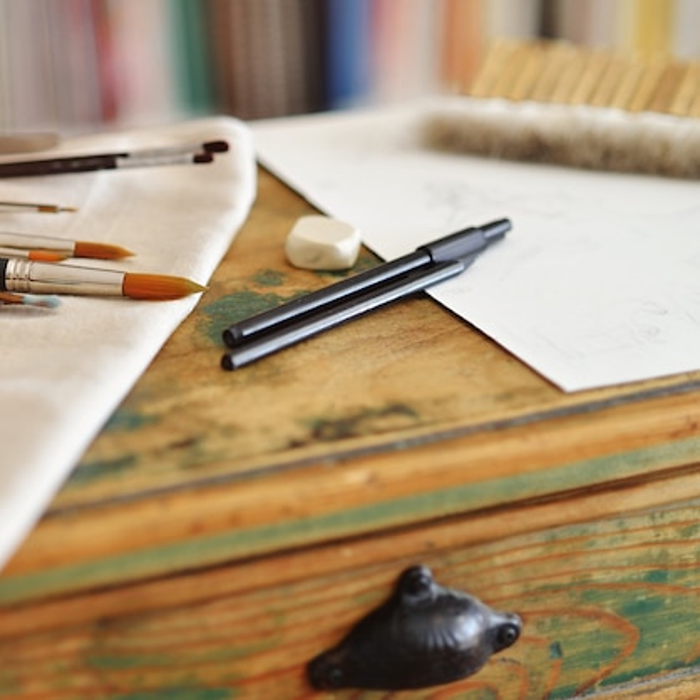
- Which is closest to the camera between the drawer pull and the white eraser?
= drawer pull
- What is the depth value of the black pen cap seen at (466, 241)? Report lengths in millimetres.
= 718
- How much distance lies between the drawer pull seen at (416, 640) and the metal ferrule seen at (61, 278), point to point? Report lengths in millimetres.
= 188
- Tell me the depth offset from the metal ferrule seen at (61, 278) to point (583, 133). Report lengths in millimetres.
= 150
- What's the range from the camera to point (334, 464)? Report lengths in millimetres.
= 590
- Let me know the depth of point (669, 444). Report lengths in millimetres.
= 623
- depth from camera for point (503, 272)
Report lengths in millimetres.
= 712
